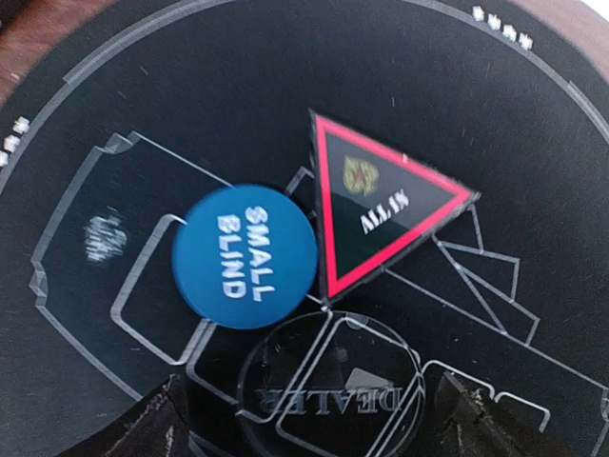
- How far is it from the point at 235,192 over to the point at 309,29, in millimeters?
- Approximately 88 millimeters.
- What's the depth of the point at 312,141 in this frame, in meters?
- 0.11 meters.
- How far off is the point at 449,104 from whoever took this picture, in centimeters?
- Estimated at 12 centimeters.
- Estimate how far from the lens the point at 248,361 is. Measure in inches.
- Roughly 4 inches.
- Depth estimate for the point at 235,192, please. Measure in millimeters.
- 110 millimeters or so.
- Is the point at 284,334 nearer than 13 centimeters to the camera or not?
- yes
